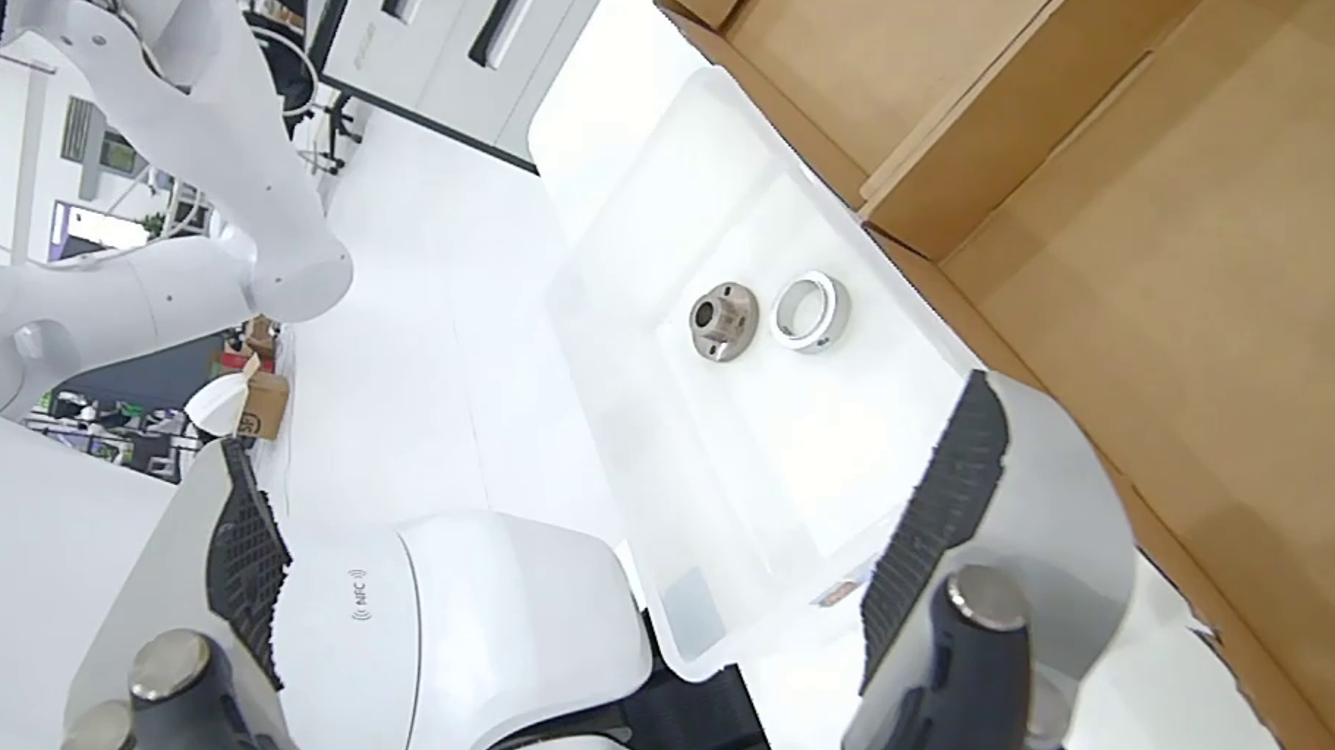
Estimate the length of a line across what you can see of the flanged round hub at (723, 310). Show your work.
Real size ≈ 5.4 cm
Opposite edges: (723, 283), (723, 362)
Apparent size = 362 − 283 = 79 px
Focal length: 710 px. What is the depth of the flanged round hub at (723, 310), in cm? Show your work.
Distance from the camera = focal length × real size ÷ apparent size = 710 × 5.4 ÷ 79 = 48.5 cm
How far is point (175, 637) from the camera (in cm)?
8.0
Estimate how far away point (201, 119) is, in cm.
45.2
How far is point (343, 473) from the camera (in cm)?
356.7
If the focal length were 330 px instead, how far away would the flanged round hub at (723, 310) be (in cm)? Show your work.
Distance from the camera = focal length × real size ÷ apparent size = 330 × 5.4 ÷ 79 = 22.6 cm
